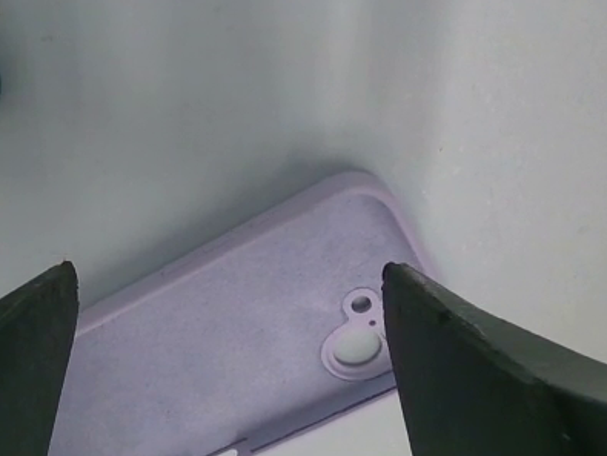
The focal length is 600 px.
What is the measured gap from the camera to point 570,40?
16.1 cm

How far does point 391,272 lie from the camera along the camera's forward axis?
150 millimetres

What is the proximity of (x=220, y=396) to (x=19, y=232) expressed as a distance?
0.085 metres

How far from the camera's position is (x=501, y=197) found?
0.180 m

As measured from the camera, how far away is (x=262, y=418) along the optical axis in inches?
8.17

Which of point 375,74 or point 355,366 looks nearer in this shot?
point 375,74

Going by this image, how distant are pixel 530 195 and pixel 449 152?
2.9 centimetres

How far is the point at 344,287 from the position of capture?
187 millimetres

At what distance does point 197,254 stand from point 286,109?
0.165ft

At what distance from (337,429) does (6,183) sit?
13.7cm

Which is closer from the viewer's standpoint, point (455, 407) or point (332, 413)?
point (455, 407)

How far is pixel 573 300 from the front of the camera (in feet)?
0.655

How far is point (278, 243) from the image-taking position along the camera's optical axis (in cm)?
17.8

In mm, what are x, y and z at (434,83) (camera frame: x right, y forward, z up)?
(34, 162, 39)

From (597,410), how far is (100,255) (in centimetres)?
14.0

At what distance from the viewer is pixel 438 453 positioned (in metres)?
0.115

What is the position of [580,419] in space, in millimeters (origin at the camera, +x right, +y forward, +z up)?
(30, 69, -21)

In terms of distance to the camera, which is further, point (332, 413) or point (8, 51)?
point (332, 413)

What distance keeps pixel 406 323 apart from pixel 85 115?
0.097 m

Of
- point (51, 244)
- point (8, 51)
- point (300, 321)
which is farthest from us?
point (300, 321)

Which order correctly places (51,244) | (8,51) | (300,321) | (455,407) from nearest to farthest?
(455,407), (8,51), (51,244), (300,321)

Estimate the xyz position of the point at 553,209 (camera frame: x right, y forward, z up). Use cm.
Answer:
(7.3, 18.4, 0.6)

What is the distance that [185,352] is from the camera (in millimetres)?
191
